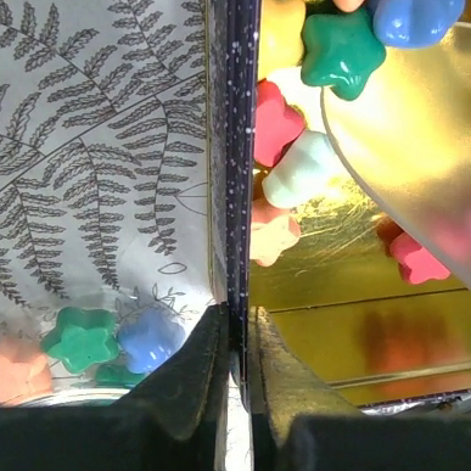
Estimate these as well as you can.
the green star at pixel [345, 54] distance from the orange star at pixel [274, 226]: 5.5 centimeters
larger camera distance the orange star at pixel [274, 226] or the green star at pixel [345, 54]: the orange star
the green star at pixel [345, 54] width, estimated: 2.1 centimeters
